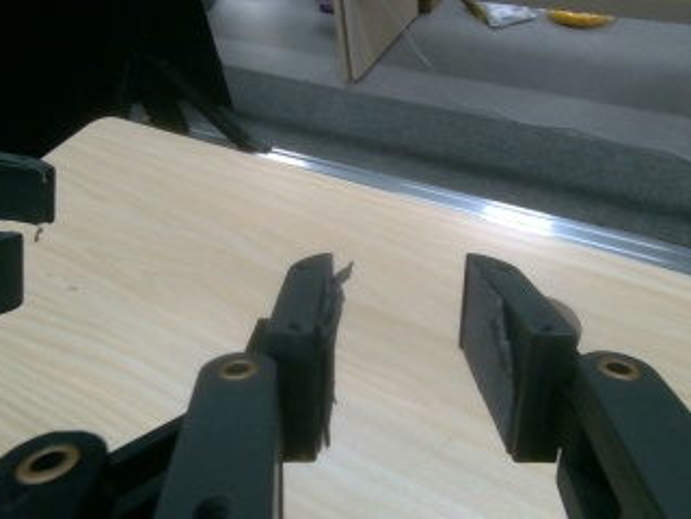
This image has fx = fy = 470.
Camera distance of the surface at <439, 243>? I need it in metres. The surface at <439, 243> sits about 0.385 m away.
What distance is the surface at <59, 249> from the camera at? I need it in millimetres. The camera is 429 mm from the surface at <59, 249>.
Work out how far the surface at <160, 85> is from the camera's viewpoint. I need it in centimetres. 140.3 cm or so.
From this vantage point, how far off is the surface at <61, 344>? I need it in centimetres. Depth: 36.3 cm.
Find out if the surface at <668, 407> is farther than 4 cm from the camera Yes
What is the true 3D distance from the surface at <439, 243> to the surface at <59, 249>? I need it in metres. roughly 0.339 m
